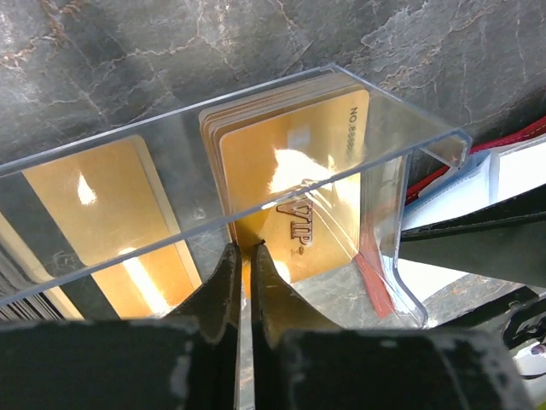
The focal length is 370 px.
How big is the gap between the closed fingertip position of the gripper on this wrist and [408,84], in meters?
0.096

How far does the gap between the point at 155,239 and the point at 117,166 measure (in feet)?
0.097

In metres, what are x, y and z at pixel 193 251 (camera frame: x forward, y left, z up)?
(0.166, 0.036, -0.021)

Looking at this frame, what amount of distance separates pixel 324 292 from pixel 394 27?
0.145 metres

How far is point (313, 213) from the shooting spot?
14.6 centimetres

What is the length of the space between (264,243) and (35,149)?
0.280ft

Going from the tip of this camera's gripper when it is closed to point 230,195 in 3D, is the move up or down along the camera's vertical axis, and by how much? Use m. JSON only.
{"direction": "up", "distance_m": 0.022}

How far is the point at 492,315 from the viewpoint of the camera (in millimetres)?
346

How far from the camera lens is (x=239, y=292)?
9.8 centimetres

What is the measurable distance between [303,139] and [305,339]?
0.335 ft

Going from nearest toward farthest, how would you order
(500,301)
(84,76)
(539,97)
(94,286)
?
(84,76)
(94,286)
(539,97)
(500,301)

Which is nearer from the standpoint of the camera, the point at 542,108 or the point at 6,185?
the point at 6,185

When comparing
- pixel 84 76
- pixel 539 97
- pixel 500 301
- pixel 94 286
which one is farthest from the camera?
pixel 500 301

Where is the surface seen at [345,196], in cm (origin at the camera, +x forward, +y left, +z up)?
(14.8, -2.8, 0.3)

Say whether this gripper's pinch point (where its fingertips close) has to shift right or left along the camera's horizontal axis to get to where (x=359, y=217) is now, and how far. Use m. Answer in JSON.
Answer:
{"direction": "right", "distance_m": 0.046}

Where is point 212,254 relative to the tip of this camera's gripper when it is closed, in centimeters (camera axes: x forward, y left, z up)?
(2.3, 1.8, -0.4)

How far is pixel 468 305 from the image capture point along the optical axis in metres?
0.311

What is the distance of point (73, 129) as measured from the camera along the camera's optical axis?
116 mm

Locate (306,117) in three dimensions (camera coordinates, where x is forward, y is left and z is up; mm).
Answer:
(128, -11, 30)

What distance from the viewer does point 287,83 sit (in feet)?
0.438

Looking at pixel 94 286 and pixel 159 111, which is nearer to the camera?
pixel 159 111

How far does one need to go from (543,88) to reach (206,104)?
0.555 feet

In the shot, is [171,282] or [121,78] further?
[171,282]

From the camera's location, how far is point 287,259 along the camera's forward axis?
0.510 feet

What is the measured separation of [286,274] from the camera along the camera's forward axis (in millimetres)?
161

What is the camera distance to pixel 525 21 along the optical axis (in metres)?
0.160

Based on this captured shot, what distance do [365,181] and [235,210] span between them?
2.16 inches
